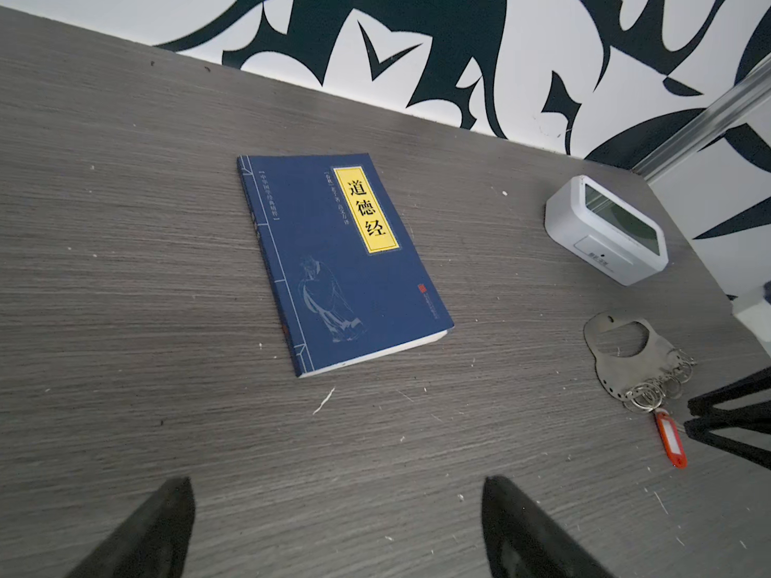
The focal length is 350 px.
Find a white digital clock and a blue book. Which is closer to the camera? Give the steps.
White digital clock: at (614, 238), depth ~ 40.5 cm
Blue book: at (353, 290), depth ~ 27.4 cm
Compare the depths: 27.4 < 40.5
Closer: blue book
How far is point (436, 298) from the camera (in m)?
0.289
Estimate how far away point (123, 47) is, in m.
0.327
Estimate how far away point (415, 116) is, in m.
0.459
